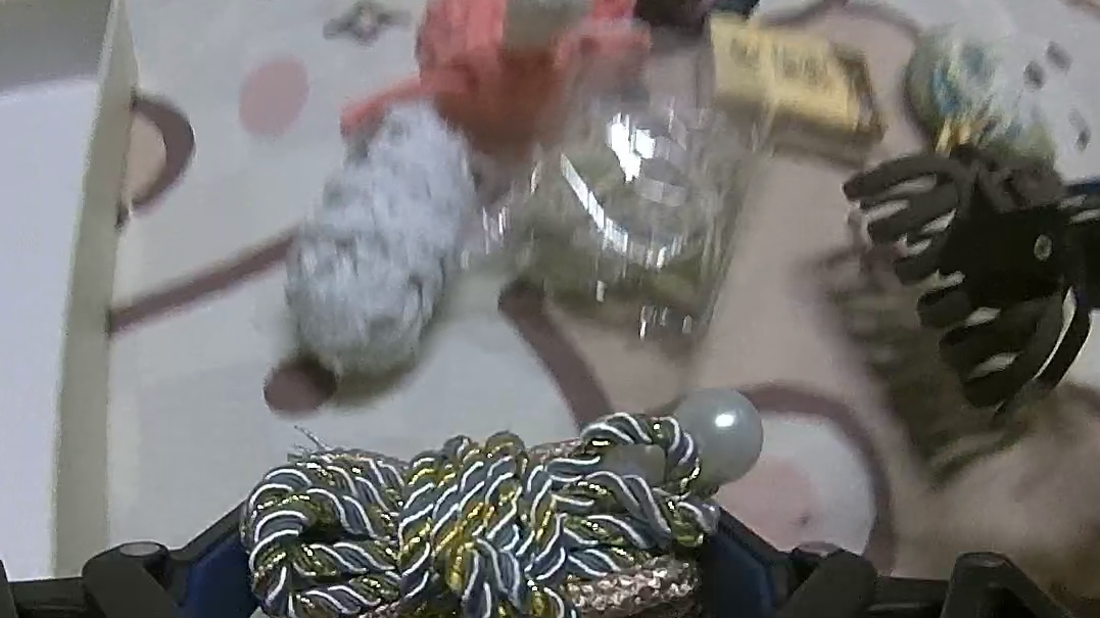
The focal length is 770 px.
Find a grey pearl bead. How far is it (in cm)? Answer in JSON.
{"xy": [728, 428], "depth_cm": 13.5}
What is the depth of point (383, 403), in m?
0.218
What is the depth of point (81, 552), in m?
0.165
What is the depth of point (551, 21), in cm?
20.1
